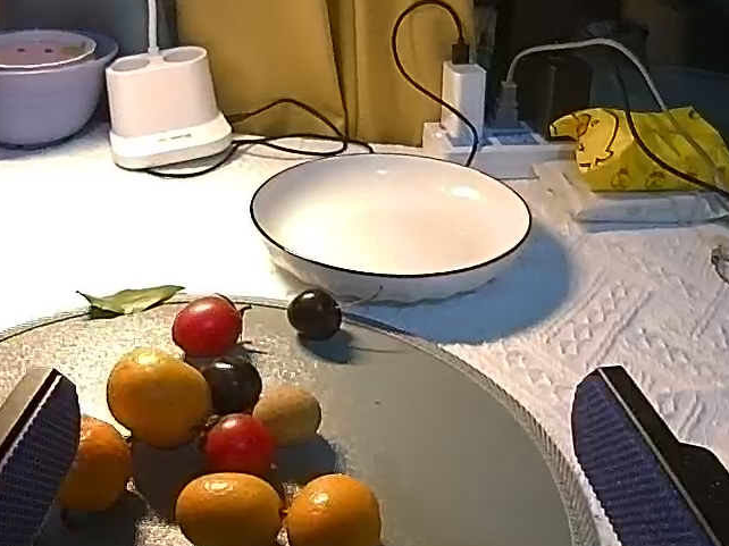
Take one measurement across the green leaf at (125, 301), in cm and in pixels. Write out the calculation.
Real size ≈ 4.7 cm
Opposite edges: (87, 305), (170, 298)
Apparent size = √((170 − 87)² + (305 − 298)²) = 83 px
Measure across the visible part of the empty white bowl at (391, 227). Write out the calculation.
Real size ≈ 17.6 cm
Opposite edges: (254, 227), (533, 227)
Apparent size = 533 − 254 = 279 px
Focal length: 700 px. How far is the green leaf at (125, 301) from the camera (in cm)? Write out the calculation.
Distance = focal length × real size / apparent size = 700 × 4.7 / 83 = 39.6 cm
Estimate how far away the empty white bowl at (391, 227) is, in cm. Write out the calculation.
Distance = focal length × real size / apparent size = 700 × 17.6 / 279 = 44.2 cm
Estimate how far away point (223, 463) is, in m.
0.254
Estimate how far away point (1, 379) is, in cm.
30.9
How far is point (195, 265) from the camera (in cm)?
43.0
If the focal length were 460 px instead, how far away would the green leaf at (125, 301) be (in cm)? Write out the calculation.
Distance = focal length × real size / apparent size = 460 × 4.7 / 83 = 26.0 cm
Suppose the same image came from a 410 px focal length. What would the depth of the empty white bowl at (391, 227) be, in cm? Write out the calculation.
Distance = focal length × real size / apparent size = 410 × 17.6 / 279 = 25.9 cm
